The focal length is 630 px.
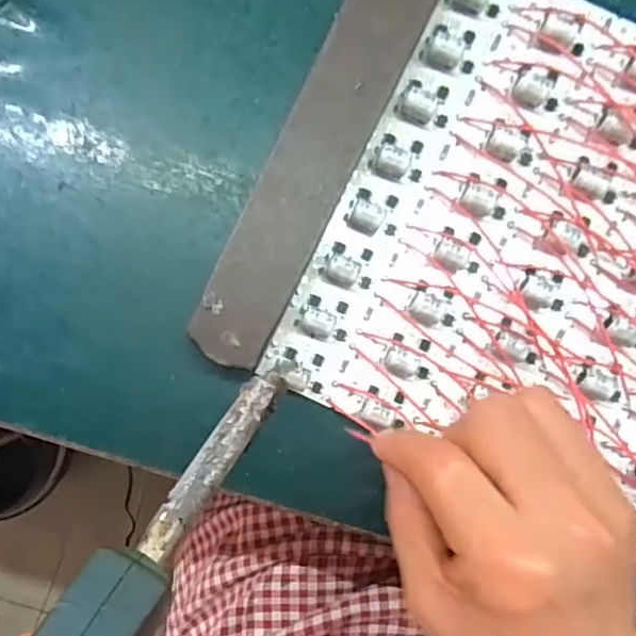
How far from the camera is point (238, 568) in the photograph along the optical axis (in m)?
0.376

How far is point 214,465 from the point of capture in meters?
0.210

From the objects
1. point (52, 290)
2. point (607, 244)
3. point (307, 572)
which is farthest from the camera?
point (307, 572)

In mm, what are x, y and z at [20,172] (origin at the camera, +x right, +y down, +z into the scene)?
(-134, -63, 283)

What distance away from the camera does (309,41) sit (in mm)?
308

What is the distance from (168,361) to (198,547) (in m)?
0.217

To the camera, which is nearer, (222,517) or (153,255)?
(153,255)

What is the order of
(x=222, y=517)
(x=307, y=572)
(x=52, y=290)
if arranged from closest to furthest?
(x=52, y=290) → (x=307, y=572) → (x=222, y=517)

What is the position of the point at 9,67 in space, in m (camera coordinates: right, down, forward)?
(-0.139, -0.108, 0.291)

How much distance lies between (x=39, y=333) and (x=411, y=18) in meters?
0.205

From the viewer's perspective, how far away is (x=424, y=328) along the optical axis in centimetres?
29.1

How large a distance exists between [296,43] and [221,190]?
0.233 feet

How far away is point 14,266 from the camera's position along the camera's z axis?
27.7cm

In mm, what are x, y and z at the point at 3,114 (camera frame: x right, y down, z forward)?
(-141, -88, 286)

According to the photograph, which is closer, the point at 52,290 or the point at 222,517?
the point at 52,290

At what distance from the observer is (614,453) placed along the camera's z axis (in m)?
0.295

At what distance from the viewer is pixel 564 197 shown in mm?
305

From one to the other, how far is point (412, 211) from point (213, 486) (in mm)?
157

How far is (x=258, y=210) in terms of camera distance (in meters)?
0.277

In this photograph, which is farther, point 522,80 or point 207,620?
point 207,620

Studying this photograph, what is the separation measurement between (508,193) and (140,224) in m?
0.162

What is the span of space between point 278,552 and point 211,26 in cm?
27.9

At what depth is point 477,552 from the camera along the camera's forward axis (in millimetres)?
195
